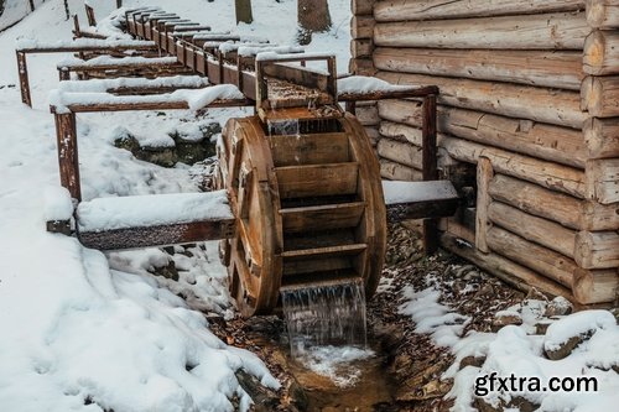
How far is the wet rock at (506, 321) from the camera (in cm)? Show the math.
Endpoints: (490, 327), (521, 318)
True size ≈ 26.2 cm
Size in the image = sqrt((521 - 490)^2 + (327 - 318)^2) = 32 px
Focal length ≈ 710 px
Depth = focal length * true size / size in the image = 710 * 26.2 / 32 = 581.3 cm
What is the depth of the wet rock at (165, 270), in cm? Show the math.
Endpoints: (152, 272), (178, 272)
True size ≈ 27.4 cm
Size in the image = 178 - 152 = 26 px
Depth = focal length * true size / size in the image = 710 * 27.4 / 26 = 748.2 cm
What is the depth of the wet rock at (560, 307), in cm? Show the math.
Endpoints: (545, 307), (572, 307)
True size ≈ 21.3 cm
Size in the image = 572 - 545 = 27 px
Depth = focal length * true size / size in the image = 710 * 21.3 / 27 = 560.1 cm
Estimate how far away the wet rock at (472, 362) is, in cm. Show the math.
Endpoints: (459, 362), (485, 360)
True size ≈ 19.4 cm
Size in the image = sqrt((485 - 459)^2 + (362 - 360)^2) = 26 px
Depth = focal length * true size / size in the image = 710 * 19.4 / 26 = 529.8 cm
